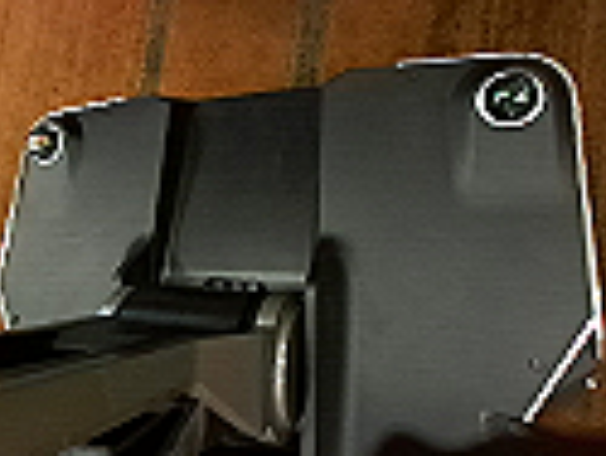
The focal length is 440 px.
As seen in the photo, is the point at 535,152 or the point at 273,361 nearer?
the point at 273,361

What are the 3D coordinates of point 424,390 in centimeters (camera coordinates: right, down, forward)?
(10.1, 13.6, 37.4)

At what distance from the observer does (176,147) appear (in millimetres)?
517

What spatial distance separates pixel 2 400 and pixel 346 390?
28.9 cm

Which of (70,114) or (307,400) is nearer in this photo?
(307,400)

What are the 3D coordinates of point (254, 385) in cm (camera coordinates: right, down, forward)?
(-3.5, 11.3, 31.2)

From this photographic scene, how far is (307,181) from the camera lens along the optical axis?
0.475 meters

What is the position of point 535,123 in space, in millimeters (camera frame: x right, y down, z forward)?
(206, -93, 403)

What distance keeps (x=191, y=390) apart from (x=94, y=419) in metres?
0.083

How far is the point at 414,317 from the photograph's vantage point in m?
0.389

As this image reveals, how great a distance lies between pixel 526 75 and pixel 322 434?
362 millimetres

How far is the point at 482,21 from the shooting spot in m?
0.692

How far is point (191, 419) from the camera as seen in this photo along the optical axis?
244mm

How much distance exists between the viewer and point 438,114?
0.426 meters

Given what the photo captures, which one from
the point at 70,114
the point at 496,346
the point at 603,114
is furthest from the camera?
the point at 603,114

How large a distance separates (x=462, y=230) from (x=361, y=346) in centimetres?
13.8

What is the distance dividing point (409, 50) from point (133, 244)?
52.9 cm

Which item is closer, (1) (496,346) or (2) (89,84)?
(1) (496,346)

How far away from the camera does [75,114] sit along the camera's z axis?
551 mm

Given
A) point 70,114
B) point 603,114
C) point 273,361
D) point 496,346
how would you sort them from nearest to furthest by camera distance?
point 273,361 → point 496,346 → point 70,114 → point 603,114

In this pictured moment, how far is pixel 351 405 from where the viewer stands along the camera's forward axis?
37.7 centimetres

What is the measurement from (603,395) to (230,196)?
552mm

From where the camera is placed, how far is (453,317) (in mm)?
385
